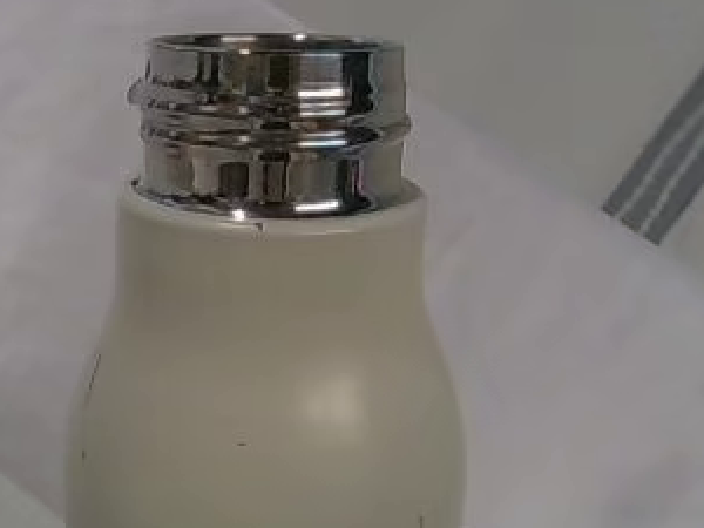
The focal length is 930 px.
**Guess how far the point at (118, 97) is from the lens. [m] Just the number.**
0.558

**how much deeper in the frame is the point at (618, 515) than the point at (118, 409)
[m] Just the number.**
0.399

**How far away does the point at (97, 137) sit from the point where this was shot in m? Just the number.**
0.558

**Depth reading at the point at (573, 498) in m? Just the number.**
0.536

**Does the point at (695, 374) sit beyond the 1 m mark from the camera?**
no

**Is it more than 0.4 m from the camera to the point at (24, 432)?**
yes

